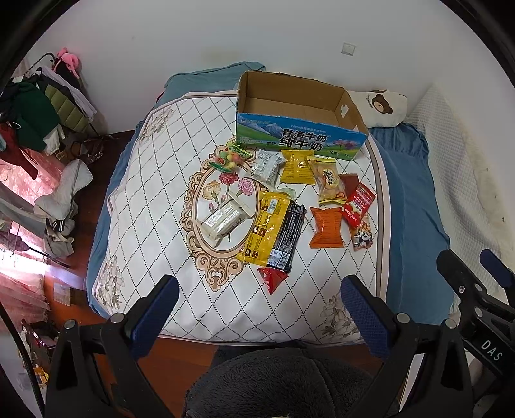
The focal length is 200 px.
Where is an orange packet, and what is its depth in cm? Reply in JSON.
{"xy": [327, 227], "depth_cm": 40.4}
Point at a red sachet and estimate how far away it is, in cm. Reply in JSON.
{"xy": [357, 201], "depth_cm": 42.9}
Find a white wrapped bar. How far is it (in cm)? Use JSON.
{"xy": [222, 219], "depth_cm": 39.7}
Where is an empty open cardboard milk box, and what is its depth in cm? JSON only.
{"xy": [299, 109], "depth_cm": 51.2}
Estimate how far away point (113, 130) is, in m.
1.40
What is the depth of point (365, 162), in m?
0.48
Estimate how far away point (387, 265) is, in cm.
39.0
